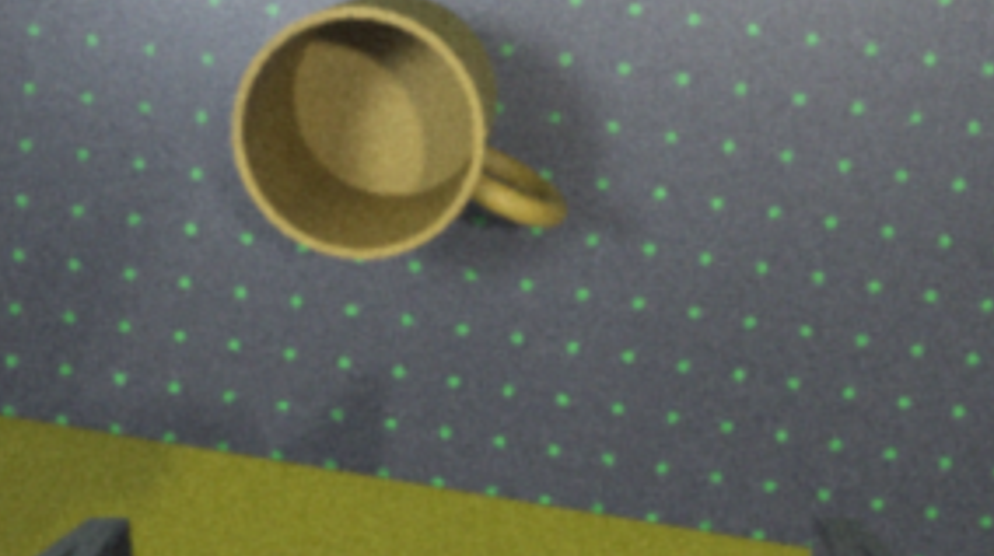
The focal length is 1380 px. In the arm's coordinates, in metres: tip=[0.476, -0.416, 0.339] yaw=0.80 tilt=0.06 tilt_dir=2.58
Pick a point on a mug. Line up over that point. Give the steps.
Mug: pixel (379, 131)
Spot straight below the gripper: (529, 128)
Error right in the image: about -0.060 m
Error up in the image: about -0.001 m
Image right, in the arm's axes = (cos(yaw), sin(yaw)) = (cos(0.80), sin(0.80)) = (0.697, 0.717)
Image up, in the arm's axes = (-sin(yaw), cos(yaw)) = (-0.717, 0.697)
Move = error right * image right + error up * image up = -0.060 * (0.697, 0.717) + (-0.001) * (-0.717, 0.697) = (-0.041, -0.044) m
Target = tip + move = (0.476, -0.416) + (-0.041, -0.044) = (0.435, -0.460) m
Distance to move = sqrt((-0.041)^2 + (-0.044)^2) = 0.060 m
Lined up before the move (within 0.02 m)? 0.060 >= 0.02, so no
